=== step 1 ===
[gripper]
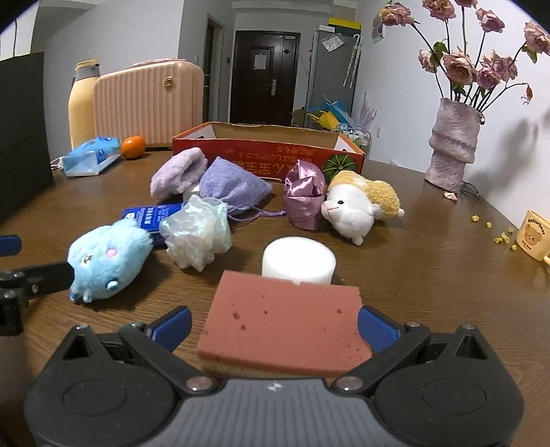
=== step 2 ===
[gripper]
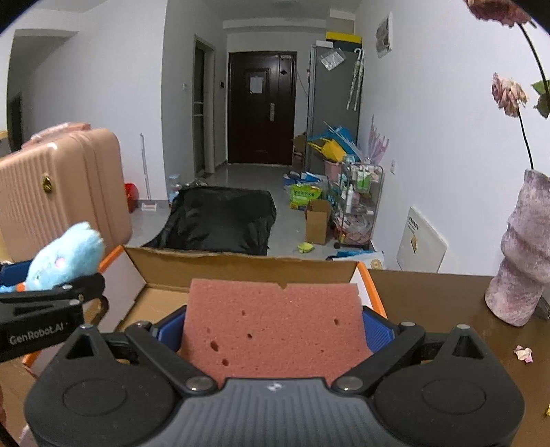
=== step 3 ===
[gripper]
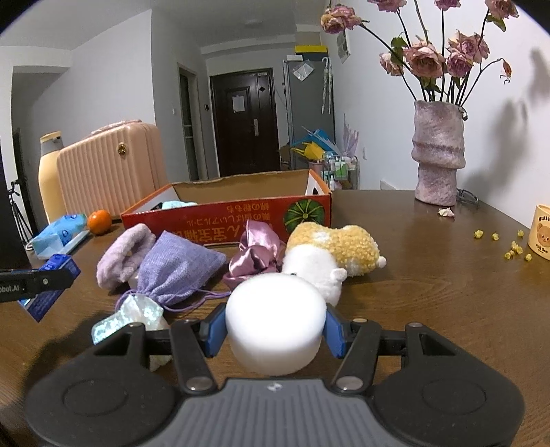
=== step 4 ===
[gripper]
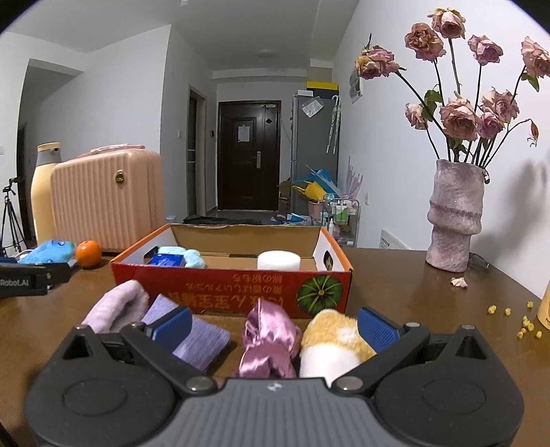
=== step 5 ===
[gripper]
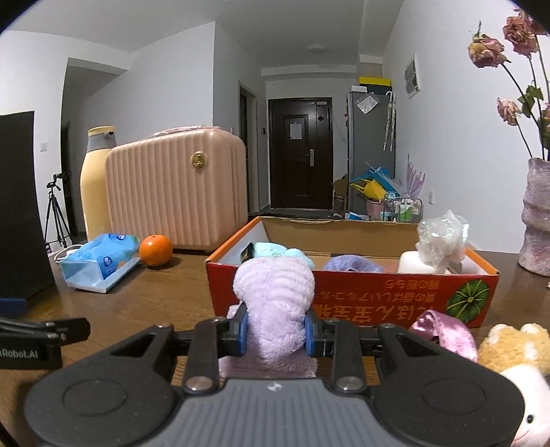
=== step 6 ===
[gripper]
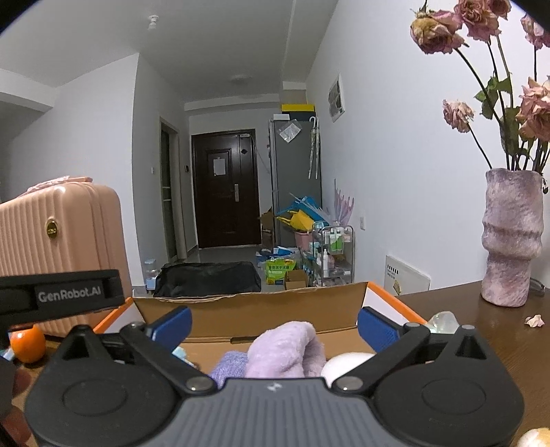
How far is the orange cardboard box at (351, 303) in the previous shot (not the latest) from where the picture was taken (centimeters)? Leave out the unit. 24.1
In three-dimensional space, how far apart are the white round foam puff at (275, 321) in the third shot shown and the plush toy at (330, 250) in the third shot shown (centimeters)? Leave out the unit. 15.0
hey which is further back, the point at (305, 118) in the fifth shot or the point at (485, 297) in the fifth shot point at (305, 118) in the fifth shot
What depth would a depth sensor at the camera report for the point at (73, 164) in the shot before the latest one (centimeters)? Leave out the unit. 302.7
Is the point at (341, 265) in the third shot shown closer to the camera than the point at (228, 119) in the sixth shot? yes
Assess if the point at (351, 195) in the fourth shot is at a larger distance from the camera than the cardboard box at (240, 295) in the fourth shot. yes
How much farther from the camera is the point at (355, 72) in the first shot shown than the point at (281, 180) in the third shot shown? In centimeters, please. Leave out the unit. 184.3
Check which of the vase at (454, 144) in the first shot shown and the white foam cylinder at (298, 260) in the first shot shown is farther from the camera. vase
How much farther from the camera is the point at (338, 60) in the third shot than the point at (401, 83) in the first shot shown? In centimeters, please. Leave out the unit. 74.3
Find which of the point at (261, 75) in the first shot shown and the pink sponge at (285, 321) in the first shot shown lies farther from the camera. point at (261, 75) in the first shot shown
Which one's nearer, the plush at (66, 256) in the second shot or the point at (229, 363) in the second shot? point at (229, 363) in the second shot
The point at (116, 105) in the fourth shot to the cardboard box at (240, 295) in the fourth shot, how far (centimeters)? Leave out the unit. 317.3
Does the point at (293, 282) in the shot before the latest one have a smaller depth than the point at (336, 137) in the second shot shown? yes
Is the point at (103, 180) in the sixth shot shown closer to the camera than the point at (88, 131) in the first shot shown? no
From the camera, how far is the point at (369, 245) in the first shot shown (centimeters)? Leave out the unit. 29.5
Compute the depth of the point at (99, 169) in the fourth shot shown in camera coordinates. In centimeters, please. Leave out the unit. 44.2
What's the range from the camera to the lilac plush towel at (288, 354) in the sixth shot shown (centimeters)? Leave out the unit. 15.5
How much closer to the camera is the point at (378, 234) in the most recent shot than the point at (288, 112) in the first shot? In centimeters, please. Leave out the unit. 290.5
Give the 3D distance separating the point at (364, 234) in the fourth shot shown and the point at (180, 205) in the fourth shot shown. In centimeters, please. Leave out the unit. 247.7
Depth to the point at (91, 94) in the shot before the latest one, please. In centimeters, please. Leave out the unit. 258.0
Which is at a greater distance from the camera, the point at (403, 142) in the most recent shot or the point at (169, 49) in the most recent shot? point at (169, 49) in the most recent shot
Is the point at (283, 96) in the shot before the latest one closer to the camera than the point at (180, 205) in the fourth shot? no
